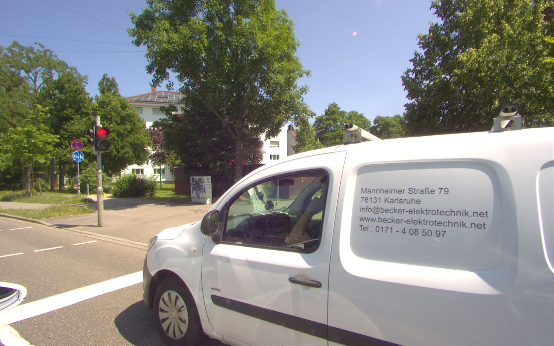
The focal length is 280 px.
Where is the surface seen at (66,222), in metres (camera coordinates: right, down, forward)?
(-7.24, 1.46, 9.74)

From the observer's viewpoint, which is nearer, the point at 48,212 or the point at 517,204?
the point at 517,204

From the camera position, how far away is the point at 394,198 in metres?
1.55

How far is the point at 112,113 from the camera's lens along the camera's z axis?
28787mm

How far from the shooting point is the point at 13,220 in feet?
34.1

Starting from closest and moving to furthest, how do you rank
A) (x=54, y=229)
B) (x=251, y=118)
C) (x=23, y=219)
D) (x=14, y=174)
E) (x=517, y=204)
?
(x=517, y=204)
(x=54, y=229)
(x=23, y=219)
(x=251, y=118)
(x=14, y=174)

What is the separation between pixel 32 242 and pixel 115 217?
3.69 meters

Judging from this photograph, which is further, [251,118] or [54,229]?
[251,118]

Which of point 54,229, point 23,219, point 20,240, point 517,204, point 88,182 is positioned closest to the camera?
point 517,204

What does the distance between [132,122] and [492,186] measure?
3374cm

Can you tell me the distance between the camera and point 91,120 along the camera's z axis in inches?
1205

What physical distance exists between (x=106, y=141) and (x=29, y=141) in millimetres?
13640

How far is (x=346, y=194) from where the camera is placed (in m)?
1.67

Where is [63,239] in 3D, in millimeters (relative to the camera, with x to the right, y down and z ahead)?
(-5447, 1501, 7215)

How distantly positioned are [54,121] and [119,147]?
437 inches

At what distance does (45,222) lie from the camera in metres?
9.74

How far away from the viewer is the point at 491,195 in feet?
4.59

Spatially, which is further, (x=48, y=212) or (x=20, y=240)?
(x=48, y=212)

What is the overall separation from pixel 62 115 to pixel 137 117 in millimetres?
9701

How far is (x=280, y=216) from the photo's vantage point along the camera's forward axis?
3.63 metres

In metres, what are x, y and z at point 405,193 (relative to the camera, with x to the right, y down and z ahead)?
(0.71, 0.08, 1.58)

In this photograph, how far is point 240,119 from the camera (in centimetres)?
1594

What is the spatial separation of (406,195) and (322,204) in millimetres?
652
